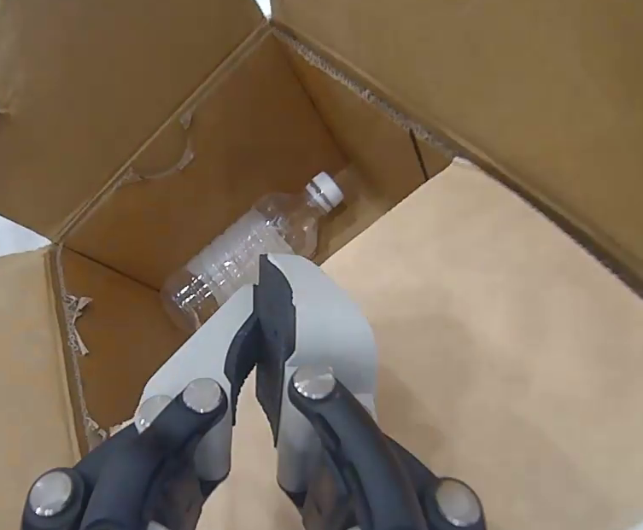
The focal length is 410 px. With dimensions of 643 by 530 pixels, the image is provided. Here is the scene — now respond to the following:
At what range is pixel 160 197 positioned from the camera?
31.7 cm

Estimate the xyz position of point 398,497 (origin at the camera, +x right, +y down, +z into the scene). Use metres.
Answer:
(0.012, 0.037, 0.064)

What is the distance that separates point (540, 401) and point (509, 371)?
0.01 metres

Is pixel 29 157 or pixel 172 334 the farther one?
pixel 172 334

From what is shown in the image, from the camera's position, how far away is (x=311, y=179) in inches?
14.89

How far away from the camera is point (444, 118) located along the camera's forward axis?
0.17m

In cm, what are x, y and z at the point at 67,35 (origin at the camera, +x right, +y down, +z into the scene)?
(-14.8, -13.5, 22.4)

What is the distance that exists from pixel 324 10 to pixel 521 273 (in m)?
0.16

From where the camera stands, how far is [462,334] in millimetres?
139

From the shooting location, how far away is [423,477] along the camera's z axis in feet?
0.24

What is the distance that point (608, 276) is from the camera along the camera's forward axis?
0.13 metres

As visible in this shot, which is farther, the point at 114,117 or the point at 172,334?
the point at 172,334

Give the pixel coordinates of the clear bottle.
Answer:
[246, 239]

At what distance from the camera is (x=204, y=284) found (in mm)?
360

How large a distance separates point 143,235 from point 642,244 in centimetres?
31.8

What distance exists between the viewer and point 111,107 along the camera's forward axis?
0.850ft

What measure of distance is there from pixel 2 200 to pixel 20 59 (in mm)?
97

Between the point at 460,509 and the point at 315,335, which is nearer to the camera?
the point at 460,509
